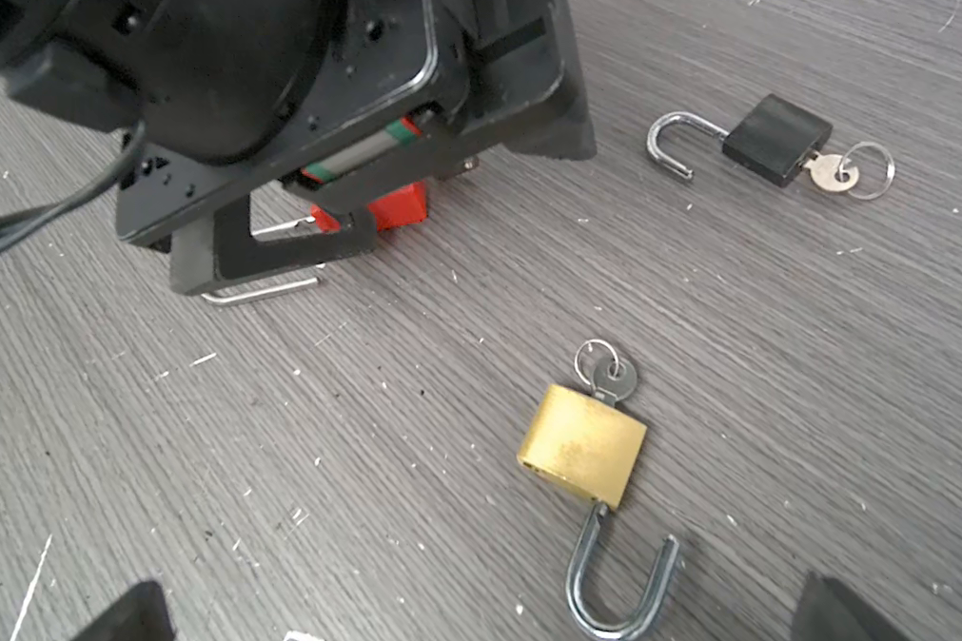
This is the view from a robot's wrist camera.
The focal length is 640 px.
What horizontal-and-vertical displacement aligns the gripper with the black padlock near x=777, y=139? (Unit: millimeters) Use signs: + is right and up.
(118, 8)

With 100 mm more along my pointing direction, would I still be short of the black padlock near x=777, y=139?
yes

is the brass padlock near x=584, y=446 on the gripper's right side
yes

Tell me how much farther the gripper must advance to line up with the brass padlock near x=584, y=446. (Unit: millimeters)
95

